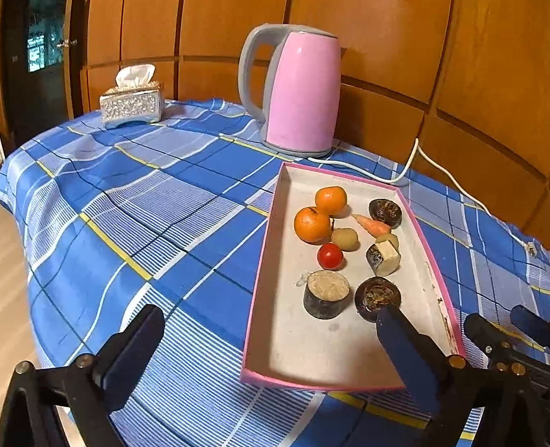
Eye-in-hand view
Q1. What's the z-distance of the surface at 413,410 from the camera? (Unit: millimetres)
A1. 143 millimetres

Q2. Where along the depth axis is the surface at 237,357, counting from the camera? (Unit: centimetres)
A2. 17.5 centimetres

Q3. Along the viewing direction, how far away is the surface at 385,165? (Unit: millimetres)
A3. 511 millimetres

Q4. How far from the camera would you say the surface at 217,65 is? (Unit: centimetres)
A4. 64.8 centimetres

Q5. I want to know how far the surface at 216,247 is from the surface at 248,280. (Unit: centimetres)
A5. 5.4 centimetres

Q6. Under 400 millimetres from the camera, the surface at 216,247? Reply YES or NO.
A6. YES

